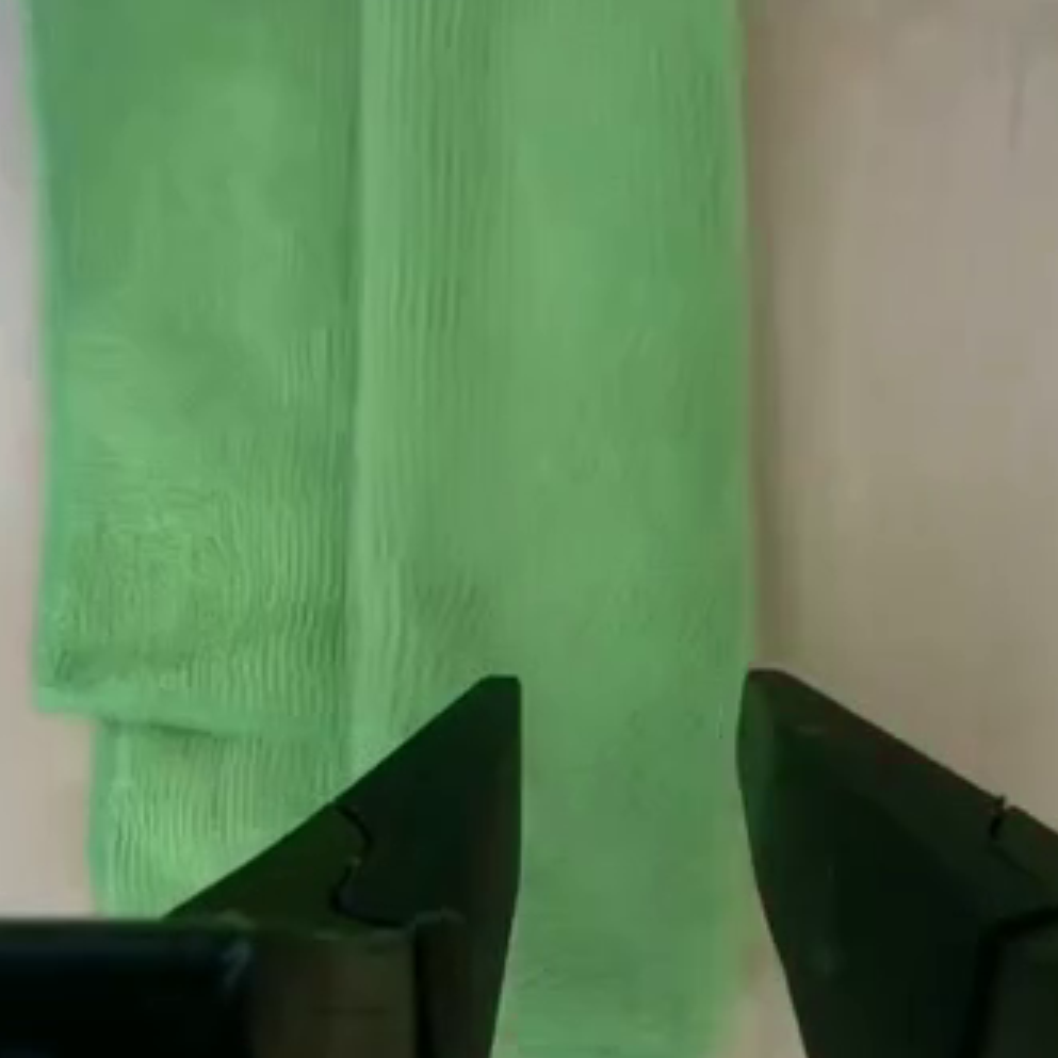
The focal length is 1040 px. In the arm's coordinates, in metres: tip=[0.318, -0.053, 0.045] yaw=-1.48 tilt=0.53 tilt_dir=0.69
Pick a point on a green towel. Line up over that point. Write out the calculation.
Green towel: pixel (394, 286)
Spot straight below the gripper: (703, 706)
Error right in the image ≈ -0.048 m
Error up in the image ≈ 0.069 m
Image right, in the arm's axes = (cos(yaw), sin(yaw)) = (cos(-1.48), sin(-1.48)) = (0.091, -0.996)
Image up, in the arm's axes = (-sin(yaw), cos(yaw)) = (0.996, 0.091)
Move = error right × image right + error up × image up = -0.048 × (0.091, -0.996) + 0.069 × (0.996, 0.091) = (0.064, 0.054) m
New position = tip + move = (0.318, -0.053) + (0.064, 0.054) = (0.382, 0.001) m
Distance to move = √(0.064² + 0.054²) = 0.084 m
Lined up already (within 0.02 m)? 0.084 ≥ 0.02, so no
